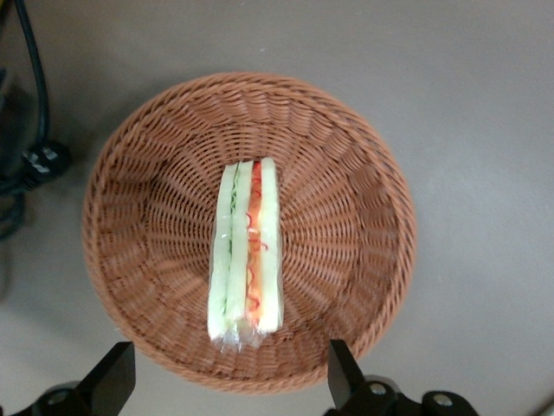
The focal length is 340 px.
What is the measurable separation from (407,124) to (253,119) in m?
0.143

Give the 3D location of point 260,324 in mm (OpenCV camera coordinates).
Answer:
(-13, 77, 231)

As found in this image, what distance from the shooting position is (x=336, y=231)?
1.062ft

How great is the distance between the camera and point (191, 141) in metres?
0.310

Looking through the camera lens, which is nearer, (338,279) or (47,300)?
(338,279)

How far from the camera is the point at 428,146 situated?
1.033 feet

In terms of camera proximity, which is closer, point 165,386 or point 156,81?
point 156,81

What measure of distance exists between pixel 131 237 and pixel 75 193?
0.266 ft

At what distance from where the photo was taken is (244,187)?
283 millimetres

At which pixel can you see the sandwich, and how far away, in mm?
(246,256), 249 mm

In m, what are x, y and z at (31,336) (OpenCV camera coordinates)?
(-0.280, 0.140, 0.378)

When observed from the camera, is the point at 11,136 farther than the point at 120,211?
Yes

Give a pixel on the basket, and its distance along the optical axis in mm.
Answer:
(346, 156), 297 mm

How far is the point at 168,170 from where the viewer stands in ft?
1.046

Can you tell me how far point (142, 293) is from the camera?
12.87 inches

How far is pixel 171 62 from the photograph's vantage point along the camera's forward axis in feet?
1.019

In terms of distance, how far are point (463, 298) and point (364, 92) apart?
23.1cm

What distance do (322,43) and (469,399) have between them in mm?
403

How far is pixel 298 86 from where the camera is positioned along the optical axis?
10.19 inches
